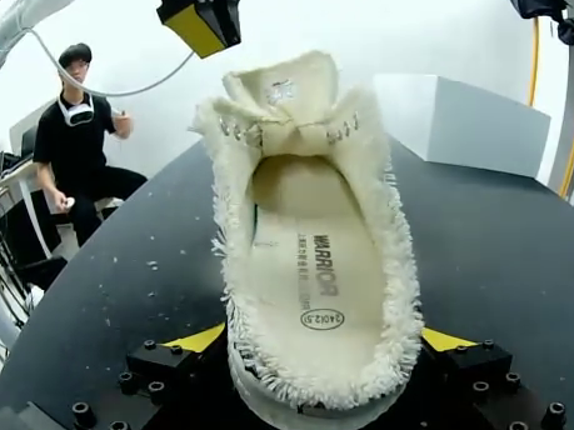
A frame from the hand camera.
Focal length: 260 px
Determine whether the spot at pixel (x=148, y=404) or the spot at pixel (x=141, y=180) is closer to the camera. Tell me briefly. Going with the spot at pixel (x=148, y=404).
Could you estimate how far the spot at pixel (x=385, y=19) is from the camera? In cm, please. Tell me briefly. About 113.6 cm.
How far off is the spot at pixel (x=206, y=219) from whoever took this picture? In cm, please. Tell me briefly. 22.0 cm from the camera.
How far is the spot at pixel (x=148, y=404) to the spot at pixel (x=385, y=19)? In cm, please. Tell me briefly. 170.5 cm
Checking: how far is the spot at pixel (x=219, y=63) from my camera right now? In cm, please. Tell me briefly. Approximately 128.1 cm.
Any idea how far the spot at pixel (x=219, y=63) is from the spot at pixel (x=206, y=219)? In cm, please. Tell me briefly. My estimate is 140.2 cm.
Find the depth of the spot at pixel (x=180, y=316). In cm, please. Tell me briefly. Close to 12.8 cm.
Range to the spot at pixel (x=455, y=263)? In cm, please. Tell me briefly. I'd say 15.9 cm.
